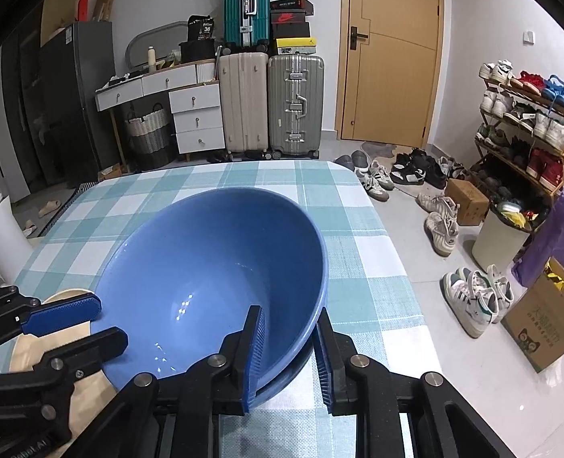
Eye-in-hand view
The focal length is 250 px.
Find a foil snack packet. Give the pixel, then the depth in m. not in frame
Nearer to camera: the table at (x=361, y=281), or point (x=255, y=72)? the table at (x=361, y=281)
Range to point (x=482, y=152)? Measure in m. approx. 1.4 m
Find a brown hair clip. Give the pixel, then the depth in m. not in view
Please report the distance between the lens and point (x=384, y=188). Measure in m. approx. 1.5 m
